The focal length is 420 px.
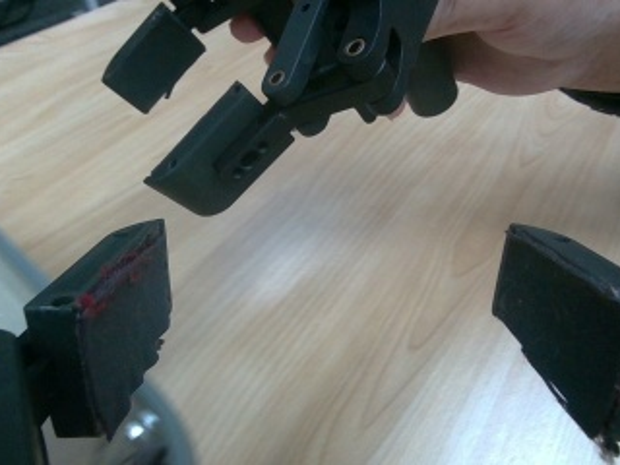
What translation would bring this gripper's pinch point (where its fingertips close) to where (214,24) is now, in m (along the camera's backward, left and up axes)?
(-0.049, 0.043, 0.088)

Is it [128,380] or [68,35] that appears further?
[68,35]

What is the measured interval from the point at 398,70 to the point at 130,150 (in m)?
0.262

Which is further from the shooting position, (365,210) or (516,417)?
(365,210)

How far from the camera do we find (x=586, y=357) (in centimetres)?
7.5

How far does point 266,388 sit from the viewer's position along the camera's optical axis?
0.208m

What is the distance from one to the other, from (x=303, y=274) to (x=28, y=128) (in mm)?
258

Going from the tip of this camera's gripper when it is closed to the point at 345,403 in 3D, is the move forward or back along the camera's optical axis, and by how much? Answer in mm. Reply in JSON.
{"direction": "forward", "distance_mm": 93}

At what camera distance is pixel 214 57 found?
1.333ft

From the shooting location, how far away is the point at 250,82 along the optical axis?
38.1 cm

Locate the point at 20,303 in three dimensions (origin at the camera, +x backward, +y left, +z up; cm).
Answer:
(-22.8, 16.3, -4.0)

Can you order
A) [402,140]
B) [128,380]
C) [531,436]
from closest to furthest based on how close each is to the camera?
[128,380], [531,436], [402,140]

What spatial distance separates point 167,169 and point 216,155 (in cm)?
1.4

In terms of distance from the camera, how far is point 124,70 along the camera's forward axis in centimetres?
16.8

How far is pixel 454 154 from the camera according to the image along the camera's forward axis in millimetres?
330

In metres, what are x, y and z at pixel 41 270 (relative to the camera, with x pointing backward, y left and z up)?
(-0.242, 0.160, -0.023)

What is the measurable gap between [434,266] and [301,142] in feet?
0.466

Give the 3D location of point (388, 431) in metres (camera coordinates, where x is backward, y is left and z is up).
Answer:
(-0.199, -0.037, -0.094)

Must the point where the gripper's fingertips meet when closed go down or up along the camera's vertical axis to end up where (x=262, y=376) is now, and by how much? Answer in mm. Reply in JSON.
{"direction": "down", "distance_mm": 67}

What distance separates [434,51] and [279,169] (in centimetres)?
15.4

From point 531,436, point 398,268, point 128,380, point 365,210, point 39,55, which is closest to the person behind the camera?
point 128,380

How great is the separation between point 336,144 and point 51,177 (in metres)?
0.212

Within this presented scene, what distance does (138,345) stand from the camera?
0.076 m

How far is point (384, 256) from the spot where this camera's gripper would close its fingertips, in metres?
0.157

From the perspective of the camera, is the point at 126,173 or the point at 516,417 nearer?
the point at 516,417

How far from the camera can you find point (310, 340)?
226mm

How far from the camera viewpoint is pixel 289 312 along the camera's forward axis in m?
0.235
